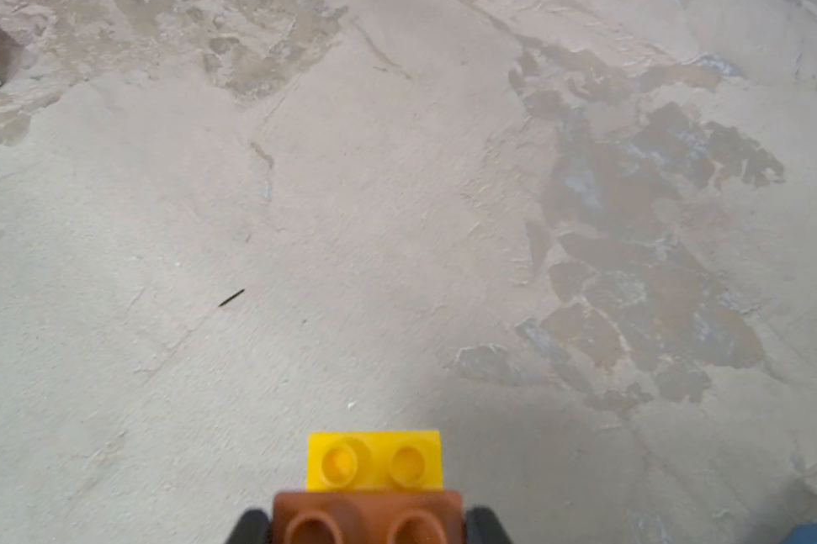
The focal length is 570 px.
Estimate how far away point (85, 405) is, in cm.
21.2
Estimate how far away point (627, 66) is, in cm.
29.0
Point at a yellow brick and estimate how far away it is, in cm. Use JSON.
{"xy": [354, 462], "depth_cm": 9.3}
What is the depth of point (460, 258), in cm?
23.9
